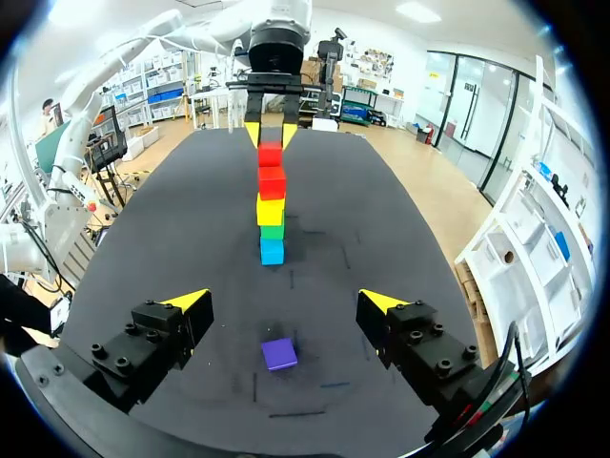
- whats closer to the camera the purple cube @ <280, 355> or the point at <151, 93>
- The purple cube @ <280, 355>.
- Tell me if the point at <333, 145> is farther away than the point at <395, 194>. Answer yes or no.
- Yes.
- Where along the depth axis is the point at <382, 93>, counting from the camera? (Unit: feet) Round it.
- ~12 feet.
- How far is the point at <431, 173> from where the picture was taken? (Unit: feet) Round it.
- ~8 feet.
